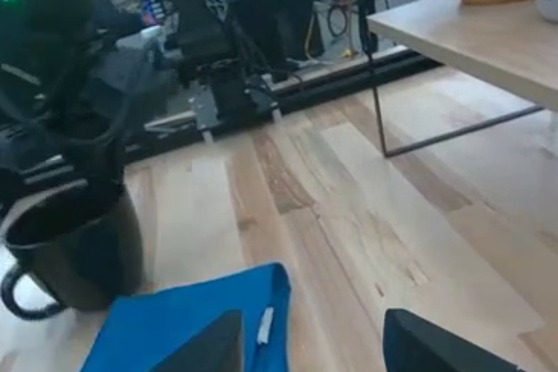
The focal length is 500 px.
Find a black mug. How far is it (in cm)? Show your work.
Position in the image: (73, 241)
Endpoints: (15, 259), (140, 239)
Apparent span = sqrt((140 - 15)^2 + (259 - 239)^2) = 127 px
Physical span: about 10.2 cm
Depth = focal length * physical span / apparent span = 500 * 10.2 / 127 = 40.2 cm
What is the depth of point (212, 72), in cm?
72.7
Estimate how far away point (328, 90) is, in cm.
74.9
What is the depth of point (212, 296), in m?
0.391
